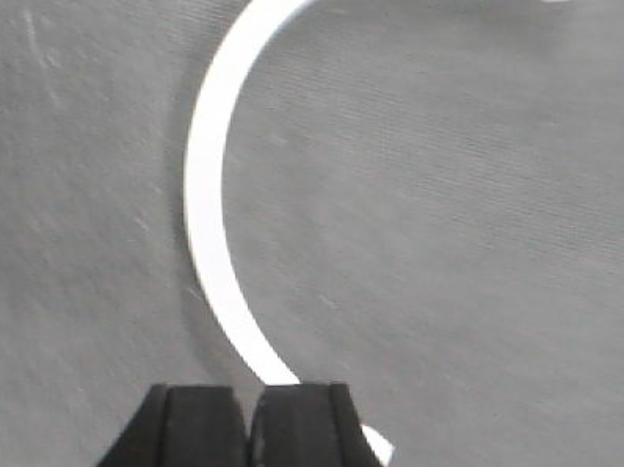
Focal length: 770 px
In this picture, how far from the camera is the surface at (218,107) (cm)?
21.8 centimetres
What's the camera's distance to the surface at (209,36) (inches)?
9.2 inches
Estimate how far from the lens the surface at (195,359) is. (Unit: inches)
9.2 inches
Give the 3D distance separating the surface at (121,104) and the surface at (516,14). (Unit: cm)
13.1 centimetres
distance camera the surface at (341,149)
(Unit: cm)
24.4 centimetres
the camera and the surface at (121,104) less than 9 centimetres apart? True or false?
False
